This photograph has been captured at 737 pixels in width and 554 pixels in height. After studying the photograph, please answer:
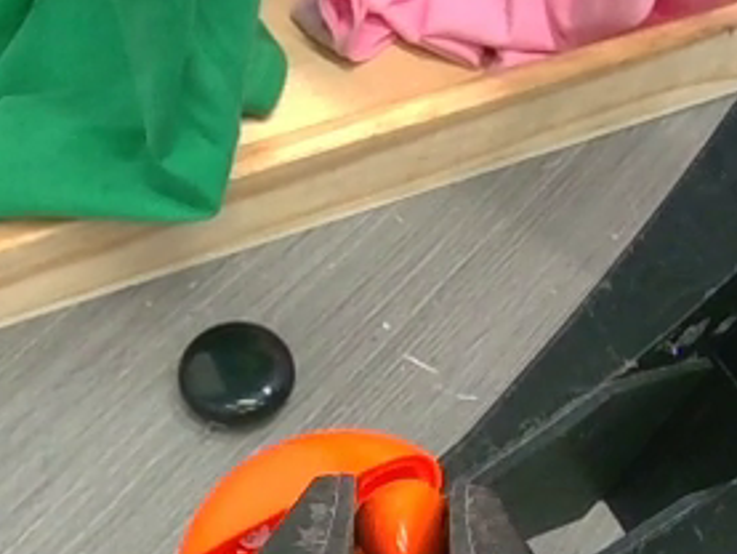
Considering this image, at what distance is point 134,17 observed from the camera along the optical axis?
1.189 feet

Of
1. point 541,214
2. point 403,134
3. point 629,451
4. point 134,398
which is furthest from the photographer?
point 541,214

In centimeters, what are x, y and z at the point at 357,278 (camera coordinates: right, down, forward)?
(-0.5, 0.2, 48.8)

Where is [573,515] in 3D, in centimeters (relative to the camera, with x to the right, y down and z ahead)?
(4.4, 5.1, 21.7)

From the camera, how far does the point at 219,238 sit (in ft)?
1.582

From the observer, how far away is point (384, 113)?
47.8 cm

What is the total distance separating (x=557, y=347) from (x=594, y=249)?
1.087 ft

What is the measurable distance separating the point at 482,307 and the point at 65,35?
9.52 inches

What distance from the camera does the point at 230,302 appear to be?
0.477m

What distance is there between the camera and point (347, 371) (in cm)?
45.8

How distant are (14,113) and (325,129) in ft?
0.443

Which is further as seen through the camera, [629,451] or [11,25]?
[11,25]

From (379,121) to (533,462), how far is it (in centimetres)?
31.3

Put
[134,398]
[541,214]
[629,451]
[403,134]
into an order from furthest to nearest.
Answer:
[541,214], [403,134], [134,398], [629,451]

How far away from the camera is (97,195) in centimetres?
42.1

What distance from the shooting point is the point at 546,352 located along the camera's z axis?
0.596 ft

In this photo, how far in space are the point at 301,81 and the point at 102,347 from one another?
182mm

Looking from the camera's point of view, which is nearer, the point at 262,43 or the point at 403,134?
the point at 403,134

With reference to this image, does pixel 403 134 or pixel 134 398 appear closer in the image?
pixel 134 398

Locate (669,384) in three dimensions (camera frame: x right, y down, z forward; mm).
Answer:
(54, 20, 185)

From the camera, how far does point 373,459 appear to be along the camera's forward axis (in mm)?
159

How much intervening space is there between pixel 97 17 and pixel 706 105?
1.034 feet

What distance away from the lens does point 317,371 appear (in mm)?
457
